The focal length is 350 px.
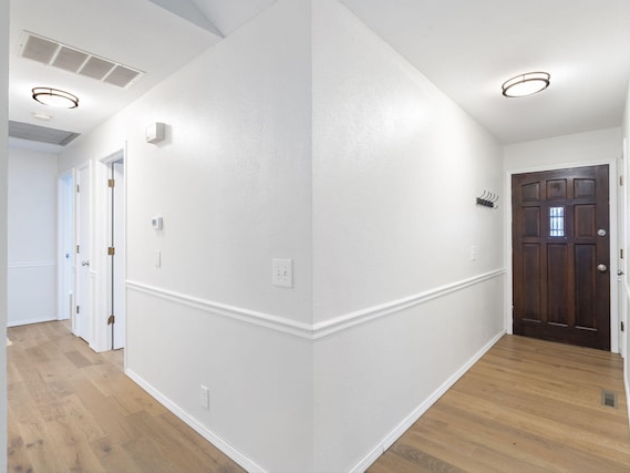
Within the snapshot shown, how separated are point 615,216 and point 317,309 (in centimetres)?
391

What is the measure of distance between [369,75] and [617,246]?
357 centimetres

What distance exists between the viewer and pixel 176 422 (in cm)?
236

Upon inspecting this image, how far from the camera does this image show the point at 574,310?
4006mm

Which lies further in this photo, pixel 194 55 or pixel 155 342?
pixel 155 342

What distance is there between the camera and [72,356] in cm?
361

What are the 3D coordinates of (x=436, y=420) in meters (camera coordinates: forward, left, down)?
(2.39, -0.84, 1.26)

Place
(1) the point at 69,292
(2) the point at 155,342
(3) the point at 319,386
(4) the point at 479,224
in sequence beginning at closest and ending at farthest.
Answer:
(3) the point at 319,386 → (2) the point at 155,342 → (4) the point at 479,224 → (1) the point at 69,292

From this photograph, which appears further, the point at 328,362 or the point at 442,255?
the point at 442,255

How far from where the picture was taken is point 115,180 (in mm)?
3673

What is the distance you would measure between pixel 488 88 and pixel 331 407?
265 centimetres

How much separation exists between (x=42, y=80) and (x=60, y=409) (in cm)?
246

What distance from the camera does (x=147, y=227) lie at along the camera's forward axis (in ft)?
9.20

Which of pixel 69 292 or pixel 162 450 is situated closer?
pixel 162 450

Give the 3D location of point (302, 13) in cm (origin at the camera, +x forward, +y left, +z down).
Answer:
(161, 6, -103)

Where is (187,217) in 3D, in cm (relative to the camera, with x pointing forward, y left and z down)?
(236, 87, -13)

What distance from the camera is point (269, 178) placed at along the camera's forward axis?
5.85 ft

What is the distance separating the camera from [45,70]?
2467 mm

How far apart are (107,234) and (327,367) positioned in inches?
119

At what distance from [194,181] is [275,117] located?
2.79 ft

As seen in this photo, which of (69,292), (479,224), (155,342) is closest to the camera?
(155,342)

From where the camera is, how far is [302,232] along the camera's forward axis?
1.62 m

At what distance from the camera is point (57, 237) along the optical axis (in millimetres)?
5160
